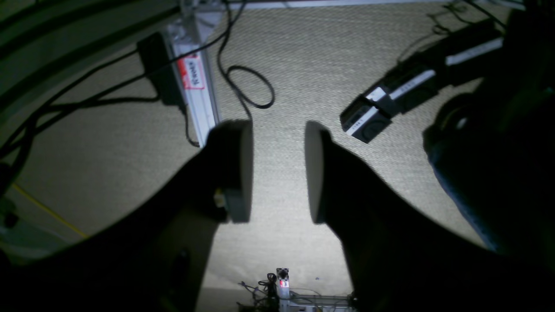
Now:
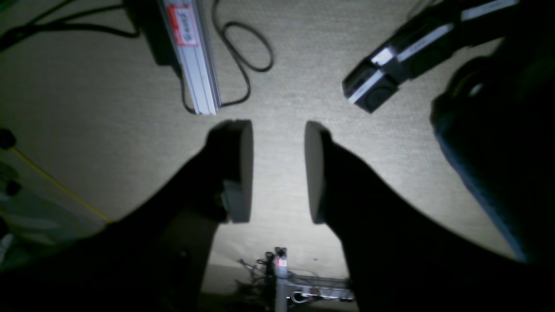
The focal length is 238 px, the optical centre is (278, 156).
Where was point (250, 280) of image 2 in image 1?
[252, 301]
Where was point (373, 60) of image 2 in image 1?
[367, 97]
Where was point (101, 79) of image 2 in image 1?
[106, 117]
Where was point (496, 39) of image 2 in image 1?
[477, 78]
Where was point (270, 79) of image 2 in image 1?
[272, 114]
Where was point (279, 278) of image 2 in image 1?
[282, 299]
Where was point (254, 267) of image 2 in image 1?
[256, 288]
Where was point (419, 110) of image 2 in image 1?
[411, 139]
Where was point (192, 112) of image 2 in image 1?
[195, 145]
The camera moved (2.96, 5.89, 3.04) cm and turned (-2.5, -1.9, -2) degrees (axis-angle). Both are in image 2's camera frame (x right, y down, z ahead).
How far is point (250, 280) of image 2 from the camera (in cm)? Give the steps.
Same point in image 1: (252, 301)
Lens distortion: small
With the camera's turn undone = (252, 301) rotated by (2.5, 1.9, 2) degrees = (256, 286)
Parallax in x = 256 - 250 = 6 px, too small to triangulate
Depth by eye ≈ 141.0 cm
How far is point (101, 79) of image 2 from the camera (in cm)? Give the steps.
Same point in image 1: (106, 117)
Lens distortion: small
With the camera's turn undone = (106, 117) rotated by (2.5, 1.9, 2) degrees = (118, 101)
Parallax in y = 101 - 79 = 22 px
Pixels from centre = 101 - 156 = -55 px
Depth = (focal length × move down - pixels from centre × move ahead) / parallax = (238 × 5.89 - (-55) × 3.04) / 22 = (1401.82 - (-167.2)) / 22 = 1569.02 / 22 = 71.3 cm
